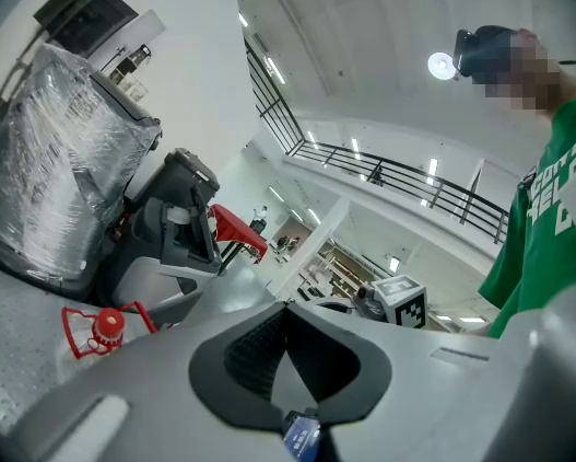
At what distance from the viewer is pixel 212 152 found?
2.021m

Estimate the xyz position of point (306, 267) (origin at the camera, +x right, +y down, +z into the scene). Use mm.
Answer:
(372, 737, 3268)

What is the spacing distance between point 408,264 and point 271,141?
187.91 inches

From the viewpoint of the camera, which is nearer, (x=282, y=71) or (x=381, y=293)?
(x=381, y=293)

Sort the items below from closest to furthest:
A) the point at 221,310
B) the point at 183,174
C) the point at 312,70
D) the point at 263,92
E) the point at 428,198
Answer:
the point at 183,174 → the point at 221,310 → the point at 428,198 → the point at 263,92 → the point at 312,70

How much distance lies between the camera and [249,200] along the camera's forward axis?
19.775 feet

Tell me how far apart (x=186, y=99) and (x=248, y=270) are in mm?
3117

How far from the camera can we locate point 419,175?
109.95 inches

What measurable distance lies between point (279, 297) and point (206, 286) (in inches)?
96.98

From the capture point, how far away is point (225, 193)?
5.240 metres

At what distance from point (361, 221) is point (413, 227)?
1993 mm

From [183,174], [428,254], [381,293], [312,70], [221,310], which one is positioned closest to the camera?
[381,293]

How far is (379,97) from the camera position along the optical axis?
3.542 meters

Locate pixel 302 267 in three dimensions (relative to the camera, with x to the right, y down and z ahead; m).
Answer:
(0.268, 0.695, 3.085)

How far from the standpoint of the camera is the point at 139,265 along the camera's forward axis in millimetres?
641

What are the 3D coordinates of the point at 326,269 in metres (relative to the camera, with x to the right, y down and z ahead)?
(0.746, 0.763, 3.152)

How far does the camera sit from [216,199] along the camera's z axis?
5147 millimetres

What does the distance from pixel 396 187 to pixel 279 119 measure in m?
3.333

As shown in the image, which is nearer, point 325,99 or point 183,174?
point 183,174

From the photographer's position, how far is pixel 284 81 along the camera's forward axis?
524.3 cm

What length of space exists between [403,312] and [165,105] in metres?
2.499

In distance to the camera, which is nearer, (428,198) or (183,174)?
(183,174)

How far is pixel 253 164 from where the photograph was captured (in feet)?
17.426
